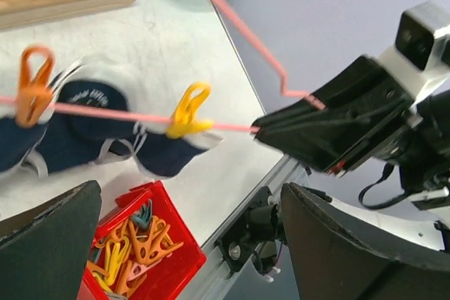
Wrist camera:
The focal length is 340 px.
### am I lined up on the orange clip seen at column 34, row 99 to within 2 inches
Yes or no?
No

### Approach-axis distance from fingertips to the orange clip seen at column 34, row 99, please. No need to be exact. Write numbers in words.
Three inches

